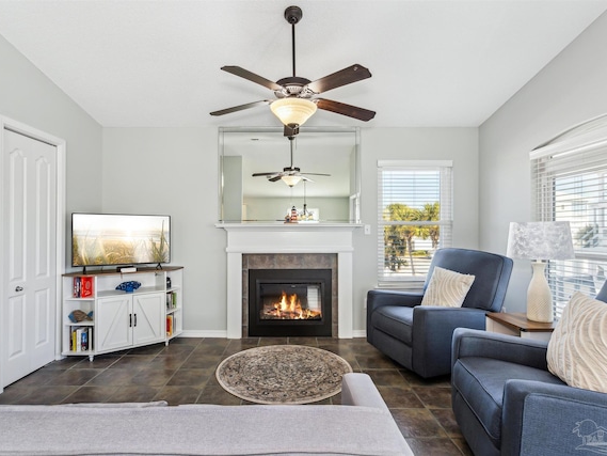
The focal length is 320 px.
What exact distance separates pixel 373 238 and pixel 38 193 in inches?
137

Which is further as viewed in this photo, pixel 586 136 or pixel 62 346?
pixel 62 346

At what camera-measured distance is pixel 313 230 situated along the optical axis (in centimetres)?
381

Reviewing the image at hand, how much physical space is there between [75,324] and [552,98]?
480 cm

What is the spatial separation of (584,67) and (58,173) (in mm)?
4589

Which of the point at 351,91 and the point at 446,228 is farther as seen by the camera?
the point at 446,228

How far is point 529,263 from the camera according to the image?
3.15 meters

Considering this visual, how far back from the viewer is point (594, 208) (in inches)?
99.8

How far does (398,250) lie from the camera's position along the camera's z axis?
157 inches

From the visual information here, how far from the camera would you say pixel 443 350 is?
266cm

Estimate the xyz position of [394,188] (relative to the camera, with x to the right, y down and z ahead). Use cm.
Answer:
(110, -48, 400)

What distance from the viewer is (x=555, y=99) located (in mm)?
2779

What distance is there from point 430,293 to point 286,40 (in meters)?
2.56

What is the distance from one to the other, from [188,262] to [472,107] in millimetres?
3636

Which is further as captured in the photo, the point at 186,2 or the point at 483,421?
the point at 186,2

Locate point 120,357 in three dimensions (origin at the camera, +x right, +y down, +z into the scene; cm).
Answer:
(-184, 129, 316)

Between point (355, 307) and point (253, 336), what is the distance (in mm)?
1267

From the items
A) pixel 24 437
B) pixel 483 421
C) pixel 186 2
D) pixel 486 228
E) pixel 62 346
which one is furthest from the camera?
pixel 486 228

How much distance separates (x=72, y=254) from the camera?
3201 mm

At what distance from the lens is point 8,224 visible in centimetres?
252

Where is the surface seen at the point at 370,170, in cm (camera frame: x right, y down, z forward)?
(81, -70, 394)

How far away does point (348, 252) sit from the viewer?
3830mm

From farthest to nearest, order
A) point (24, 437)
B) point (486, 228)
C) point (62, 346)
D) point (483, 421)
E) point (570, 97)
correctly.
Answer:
point (486, 228), point (62, 346), point (570, 97), point (483, 421), point (24, 437)
